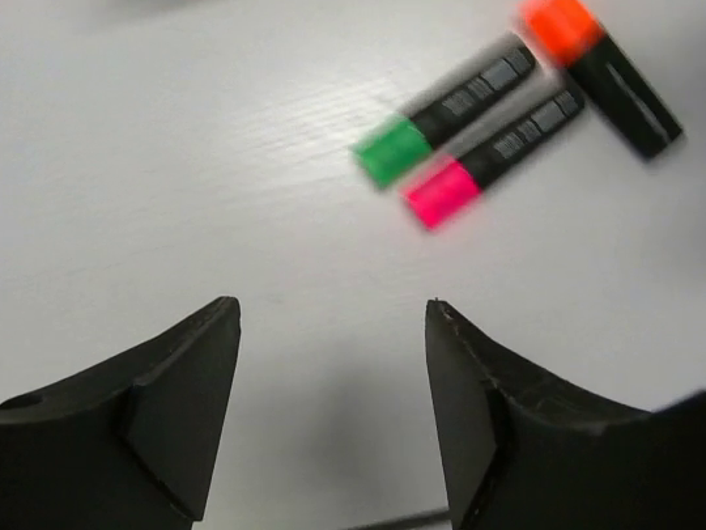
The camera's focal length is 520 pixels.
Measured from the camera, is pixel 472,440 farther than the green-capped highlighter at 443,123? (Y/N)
N
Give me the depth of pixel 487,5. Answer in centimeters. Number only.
26.7
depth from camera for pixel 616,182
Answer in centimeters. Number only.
27.1
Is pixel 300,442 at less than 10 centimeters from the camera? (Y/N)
N
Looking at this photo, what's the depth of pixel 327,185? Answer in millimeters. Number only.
276
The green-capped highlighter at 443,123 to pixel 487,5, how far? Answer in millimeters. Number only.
71
